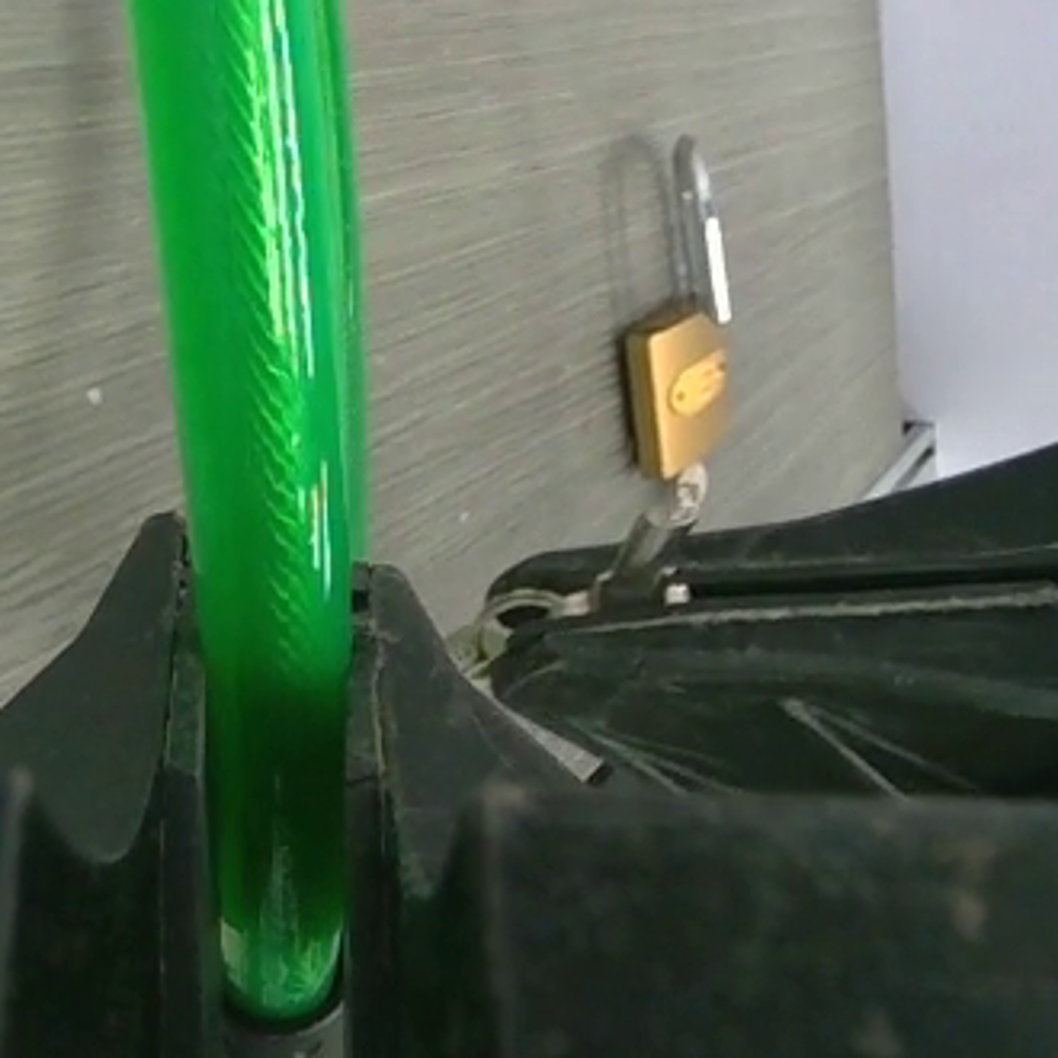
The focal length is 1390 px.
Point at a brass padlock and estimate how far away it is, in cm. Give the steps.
Pixel: (671, 347)
Edge pixels: (676, 149), (676, 476)
Size in the image = 476 − 149 = 327 px
True size ≈ 11.3 cm
Depth = focal length × true size / size in the image = 1390 × 11.3 / 327 = 48.0 cm
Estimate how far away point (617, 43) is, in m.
0.465
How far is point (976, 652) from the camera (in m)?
0.169
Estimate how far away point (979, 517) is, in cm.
18.1
